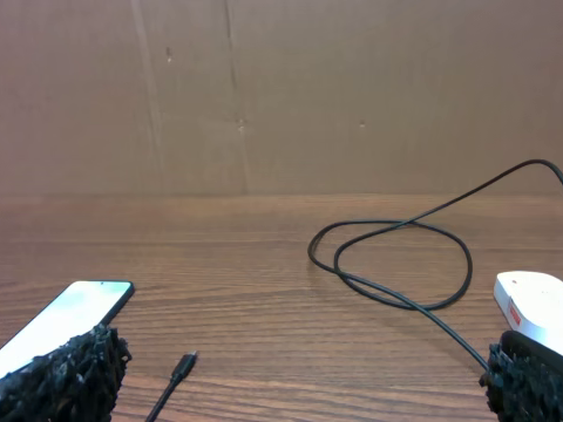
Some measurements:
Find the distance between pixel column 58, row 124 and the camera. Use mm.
I'd estimate 662 mm.
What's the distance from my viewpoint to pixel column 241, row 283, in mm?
It's 424 mm away.
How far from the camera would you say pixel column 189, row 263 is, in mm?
Estimated at 473 mm.
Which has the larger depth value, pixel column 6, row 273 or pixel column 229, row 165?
pixel column 229, row 165
